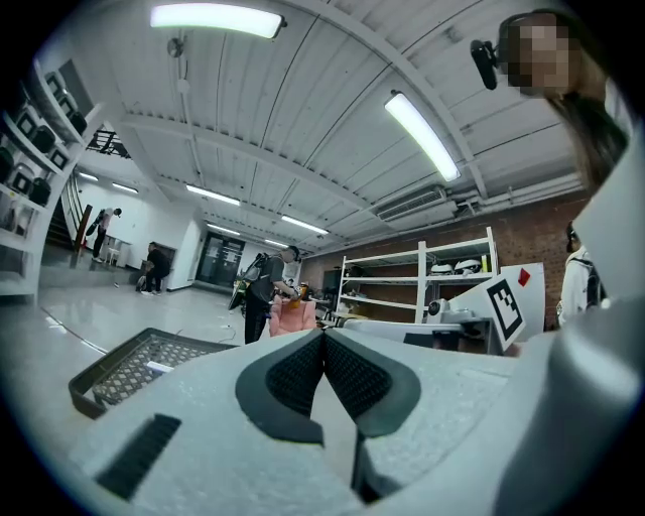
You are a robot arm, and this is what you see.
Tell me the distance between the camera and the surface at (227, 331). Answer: about 2.36 m
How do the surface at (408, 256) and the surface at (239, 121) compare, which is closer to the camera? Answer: the surface at (239, 121)
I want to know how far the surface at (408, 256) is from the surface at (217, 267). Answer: about 6.63 m
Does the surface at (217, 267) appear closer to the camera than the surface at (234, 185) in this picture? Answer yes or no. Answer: no
